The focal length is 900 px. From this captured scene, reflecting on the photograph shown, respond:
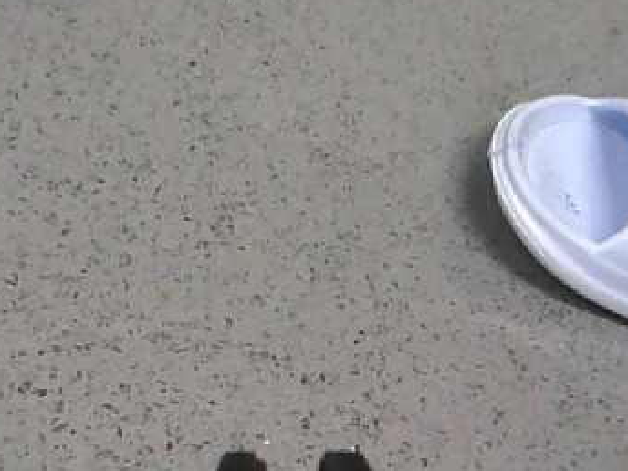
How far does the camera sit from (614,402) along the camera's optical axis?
29.5cm

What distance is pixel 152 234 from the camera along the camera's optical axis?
276 millimetres

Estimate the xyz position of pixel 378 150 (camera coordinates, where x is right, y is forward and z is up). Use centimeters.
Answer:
(2.4, 33.2, 3.1)

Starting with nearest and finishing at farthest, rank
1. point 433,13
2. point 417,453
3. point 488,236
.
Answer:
point 417,453 < point 488,236 < point 433,13

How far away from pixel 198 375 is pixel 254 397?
17 mm

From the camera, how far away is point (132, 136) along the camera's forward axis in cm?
29.7

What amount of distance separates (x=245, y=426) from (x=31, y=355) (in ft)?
0.199

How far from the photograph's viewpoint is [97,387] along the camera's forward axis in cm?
24.0

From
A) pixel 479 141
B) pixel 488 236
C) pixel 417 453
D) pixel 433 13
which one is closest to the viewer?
pixel 417 453

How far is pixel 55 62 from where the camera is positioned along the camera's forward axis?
30.6cm

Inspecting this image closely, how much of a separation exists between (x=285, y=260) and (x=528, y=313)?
0.086 m

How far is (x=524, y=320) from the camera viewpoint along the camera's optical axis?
0.304m

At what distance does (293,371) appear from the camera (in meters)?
0.263

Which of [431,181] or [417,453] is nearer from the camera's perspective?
[417,453]

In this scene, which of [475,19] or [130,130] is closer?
[130,130]

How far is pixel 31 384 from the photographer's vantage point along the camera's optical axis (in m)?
0.234

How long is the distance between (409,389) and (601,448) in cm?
6.4

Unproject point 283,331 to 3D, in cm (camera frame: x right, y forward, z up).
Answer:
(-0.9, 27.0, -2.9)

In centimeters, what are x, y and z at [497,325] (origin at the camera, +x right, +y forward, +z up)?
(6.1, 29.9, -3.0)

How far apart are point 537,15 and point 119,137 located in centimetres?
22.0

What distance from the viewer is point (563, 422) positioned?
28.3 centimetres

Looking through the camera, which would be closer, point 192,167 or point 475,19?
point 192,167

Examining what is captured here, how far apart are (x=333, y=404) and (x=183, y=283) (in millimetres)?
57
